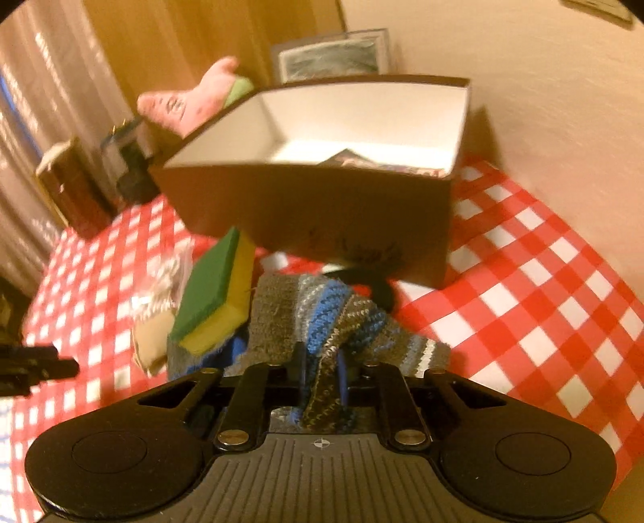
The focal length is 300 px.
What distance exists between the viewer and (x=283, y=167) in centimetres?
21.6

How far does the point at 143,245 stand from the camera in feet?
1.37

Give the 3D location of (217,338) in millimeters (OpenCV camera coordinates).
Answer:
(-84, 48, 230)

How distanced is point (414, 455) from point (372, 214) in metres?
0.19

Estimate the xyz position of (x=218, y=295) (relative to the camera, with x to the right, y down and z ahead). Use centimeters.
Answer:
(-7.8, 1.3, 21.8)

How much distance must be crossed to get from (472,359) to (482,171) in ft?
0.86

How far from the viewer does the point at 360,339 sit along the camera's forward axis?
13.6cm

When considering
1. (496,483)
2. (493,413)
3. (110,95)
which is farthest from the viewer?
(110,95)

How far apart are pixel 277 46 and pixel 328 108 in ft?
0.64

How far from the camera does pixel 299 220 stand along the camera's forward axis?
0.26 m

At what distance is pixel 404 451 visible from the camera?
0.174ft

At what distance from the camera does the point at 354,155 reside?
1.287ft

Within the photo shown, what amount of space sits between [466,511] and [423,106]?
418 millimetres

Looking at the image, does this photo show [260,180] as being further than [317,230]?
No

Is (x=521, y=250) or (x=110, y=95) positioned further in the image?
(x=110, y=95)

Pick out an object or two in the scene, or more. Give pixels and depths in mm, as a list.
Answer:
- brown box (305, 209): 246 mm
- striped knit sock (322, 322): 136 mm

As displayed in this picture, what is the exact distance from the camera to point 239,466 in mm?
47

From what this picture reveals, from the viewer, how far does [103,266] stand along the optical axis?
16.44 inches
